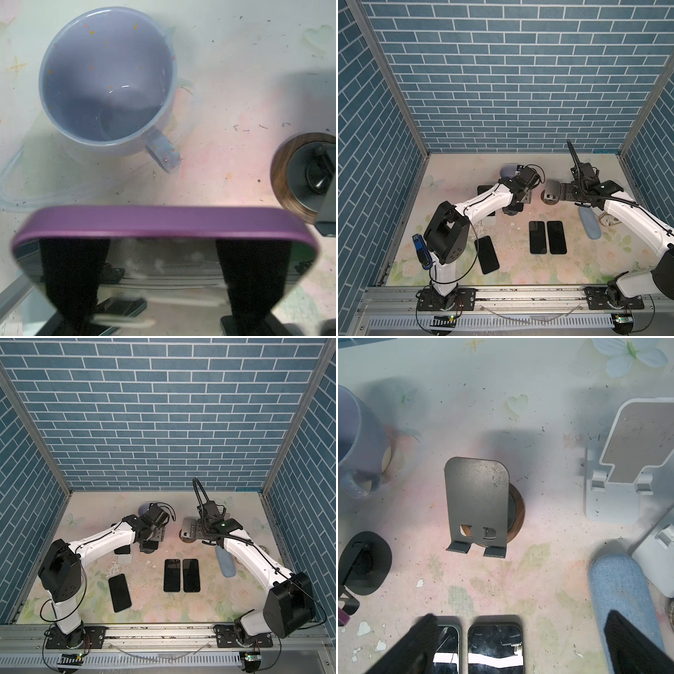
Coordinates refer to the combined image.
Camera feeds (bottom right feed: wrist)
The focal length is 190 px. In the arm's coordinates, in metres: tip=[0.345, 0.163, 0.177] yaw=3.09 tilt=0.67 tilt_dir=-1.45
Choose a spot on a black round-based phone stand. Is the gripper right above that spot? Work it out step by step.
Black round-based phone stand: at (367, 562)
Where the gripper would land: (533, 579)
Error right in the image ~ -0.243 m
Error up in the image ~ 0.019 m
Image right, in the arm's axes = (cos(yaw), sin(yaw)) = (cos(3.09), sin(3.09)) = (-0.999, 0.052)
Image up, in the arm's axes = (-sin(yaw), cos(yaw)) = (-0.052, -0.999)
Move = error right * image right + error up * image up = -0.243 * (-0.999, 0.052) + 0.019 * (-0.052, -0.999) = (0.242, -0.032) m
Goal = tip + move = (0.345, 0.163) + (0.242, -0.032) = (0.587, 0.131) m
Distance to move = sqrt(0.242**2 + (-0.032)**2) = 0.244 m
Lined up (within 0.02 m)? 0.244 >= 0.02, so no
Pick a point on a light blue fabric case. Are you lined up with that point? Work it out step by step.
Light blue fabric case: at (620, 593)
Where the gripper would land: (533, 579)
Error right in the image ~ 0.099 m
Error up in the image ~ -0.010 m
Image right, in the arm's axes = (cos(yaw), sin(yaw)) = (cos(3.09), sin(3.09)) = (-0.999, 0.052)
Image up, in the arm's axes = (-sin(yaw), cos(yaw)) = (-0.052, -0.999)
Move = error right * image right + error up * image up = 0.099 * (-0.999, 0.052) + (-0.010) * (-0.052, -0.999) = (-0.098, 0.015) m
Goal = tip + move = (0.345, 0.163) + (-0.098, 0.015) = (0.247, 0.178) m
Distance to move = sqrt((-0.098)**2 + 0.015**2) = 0.099 m
Lined up (within 0.02 m)? 0.099 >= 0.02, so no
